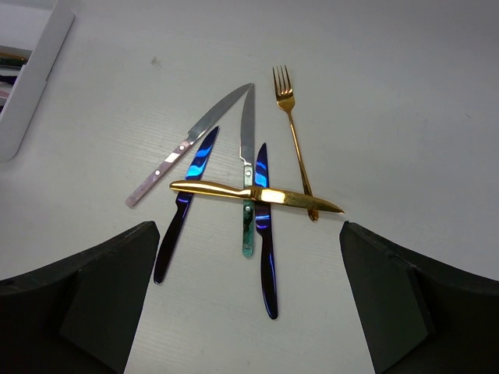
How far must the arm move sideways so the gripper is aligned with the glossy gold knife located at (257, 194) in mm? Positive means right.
+12
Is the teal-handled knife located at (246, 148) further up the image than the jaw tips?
yes
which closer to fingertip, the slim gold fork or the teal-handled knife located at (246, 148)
teal-handled knife
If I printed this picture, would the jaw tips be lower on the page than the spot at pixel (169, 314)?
no
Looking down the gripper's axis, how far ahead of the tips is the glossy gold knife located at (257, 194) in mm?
158
